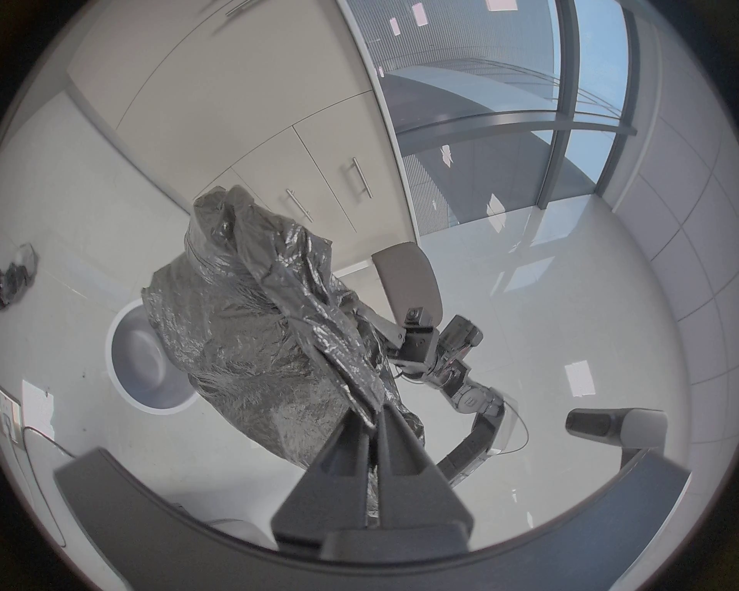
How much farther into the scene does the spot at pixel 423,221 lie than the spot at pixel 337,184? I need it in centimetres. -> 85.6 centimetres.
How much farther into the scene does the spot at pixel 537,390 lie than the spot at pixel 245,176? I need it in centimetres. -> 40.6 centimetres.
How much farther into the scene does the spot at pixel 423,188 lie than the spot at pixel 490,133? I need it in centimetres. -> 35.3 centimetres.
